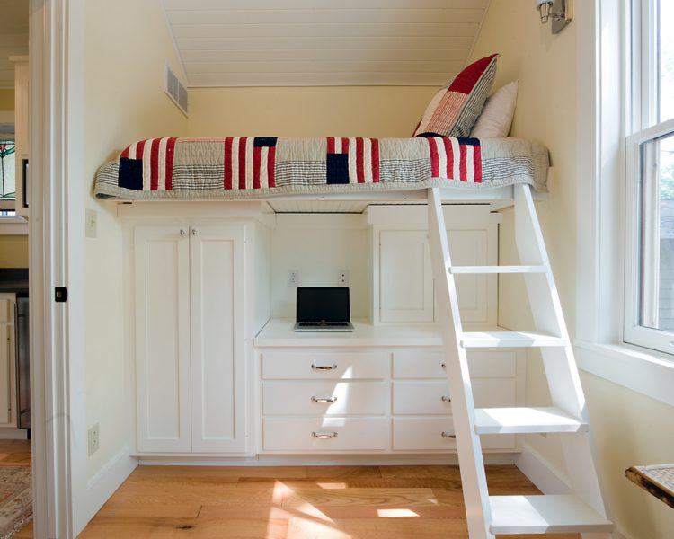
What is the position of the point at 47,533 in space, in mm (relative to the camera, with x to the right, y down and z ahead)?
(-1076, 979, 1446)

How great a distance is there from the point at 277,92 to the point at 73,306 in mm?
1923

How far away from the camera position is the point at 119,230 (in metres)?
1.86

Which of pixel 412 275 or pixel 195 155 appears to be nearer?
pixel 195 155

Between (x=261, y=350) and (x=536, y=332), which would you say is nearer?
(x=536, y=332)

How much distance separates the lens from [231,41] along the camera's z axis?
2.41m

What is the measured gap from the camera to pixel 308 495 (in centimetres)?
174

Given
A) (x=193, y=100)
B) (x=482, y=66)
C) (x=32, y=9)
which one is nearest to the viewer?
(x=32, y=9)

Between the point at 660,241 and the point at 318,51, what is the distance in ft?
6.97

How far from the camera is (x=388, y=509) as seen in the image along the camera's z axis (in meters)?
1.64

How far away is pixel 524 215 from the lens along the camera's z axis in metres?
1.62

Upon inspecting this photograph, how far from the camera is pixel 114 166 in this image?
1.65 m

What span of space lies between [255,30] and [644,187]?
86.3 inches

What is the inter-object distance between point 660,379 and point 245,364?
5.19ft

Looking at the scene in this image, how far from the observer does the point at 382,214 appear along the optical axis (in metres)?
2.20

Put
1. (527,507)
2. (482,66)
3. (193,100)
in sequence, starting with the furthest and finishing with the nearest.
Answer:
1. (193,100)
2. (482,66)
3. (527,507)

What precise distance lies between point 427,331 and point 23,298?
7.51 feet

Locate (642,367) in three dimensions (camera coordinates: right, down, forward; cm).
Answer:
(94, 30, 119)

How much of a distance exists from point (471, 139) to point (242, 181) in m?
0.99

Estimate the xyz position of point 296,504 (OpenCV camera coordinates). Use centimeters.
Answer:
(-18, 101, 168)

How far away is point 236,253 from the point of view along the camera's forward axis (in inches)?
73.9

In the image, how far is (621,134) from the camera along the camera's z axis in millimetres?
1382

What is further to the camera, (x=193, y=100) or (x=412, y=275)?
(x=193, y=100)
